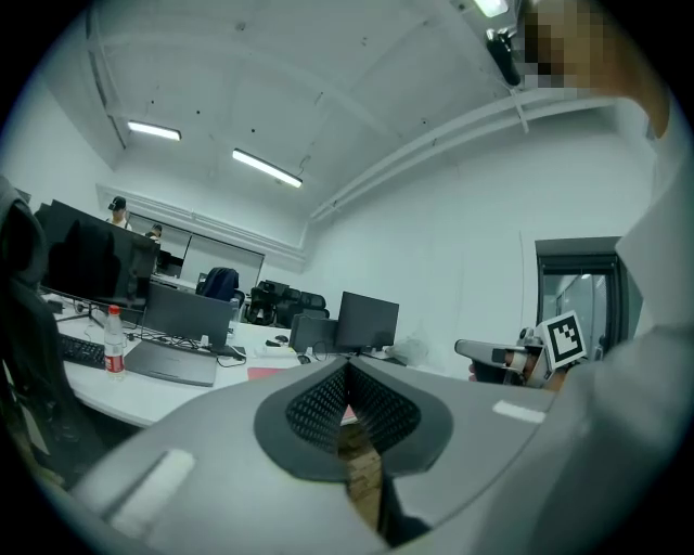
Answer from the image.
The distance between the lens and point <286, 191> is 337 cm.
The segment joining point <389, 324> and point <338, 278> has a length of 150 cm.
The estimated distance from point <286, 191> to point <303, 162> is 99 cm.
